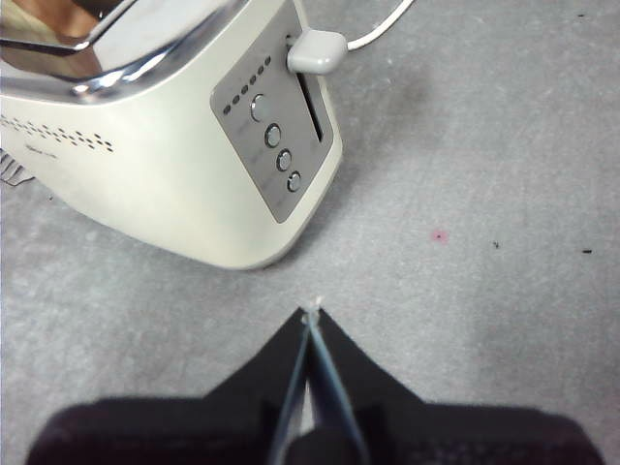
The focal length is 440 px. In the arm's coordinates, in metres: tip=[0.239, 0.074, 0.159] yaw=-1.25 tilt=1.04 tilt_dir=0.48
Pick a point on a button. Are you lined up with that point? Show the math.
Button: pixel (272, 135)
Going straight down, the gripper lands at: (379, 431)
Error right in the image ≈ -0.037 m
Error up in the image ≈ 0.136 m
Image right, in the arm's axes = (cos(yaw), sin(yaw)) = (cos(-1.25), sin(-1.25)) = (0.315, -0.949)
Image up, in the arm's axes = (-sin(yaw), cos(yaw)) = (0.949, 0.315)
Move = error right × image right + error up × image up = -0.037 × (0.315, -0.949) + 0.136 × (0.949, 0.315) = (0.117, 0.078) m
New position = tip + move = (0.239, 0.074) + (0.117, 0.078) = (0.356, 0.152) m
Distance to move = √(0.117² + 0.078²) = 0.141 m
Lined up (within 0.02 m)? 0.141 ≥ 0.02, so no
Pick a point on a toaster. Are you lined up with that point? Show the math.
Toaster: pixel (162, 115)
Going straight down, the gripper lands at: (379, 431)
Error right in the image ≈ -0.071 m
Error up in the image ≈ 0.101 m
Image right, in the arm's axes = (cos(yaw), sin(yaw)) = (cos(-1.25), sin(-1.25)) = (0.315, -0.949)
Image up, in the arm's axes = (-sin(yaw), cos(yaw)) = (0.949, 0.315)
Move = error right × image right + error up × image up = -0.071 × (0.315, -0.949) + 0.101 × (0.949, 0.315) = (0.073, 0.099) m
New position = tip + move = (0.239, 0.074) + (0.073, 0.099) = (0.312, 0.173) m
Distance to move = √(0.073² + 0.099²) = 0.123 m
Lined up (within 0.02 m)? 0.123 ≥ 0.02, so no
